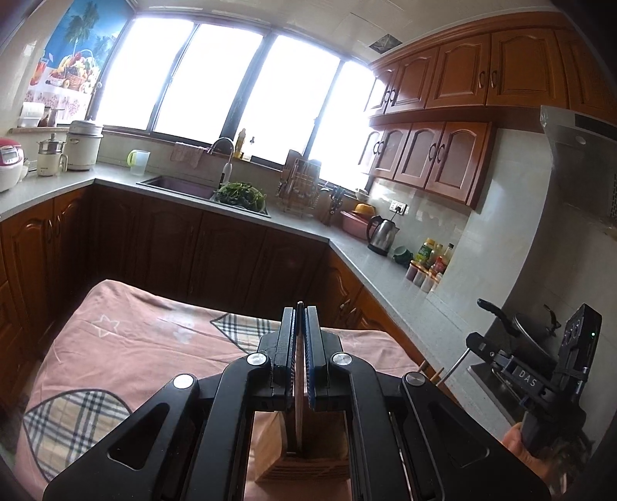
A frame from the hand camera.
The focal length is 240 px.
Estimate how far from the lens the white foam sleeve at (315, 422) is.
I don't see any white foam sleeve in this image.

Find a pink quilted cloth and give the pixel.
(127, 347)

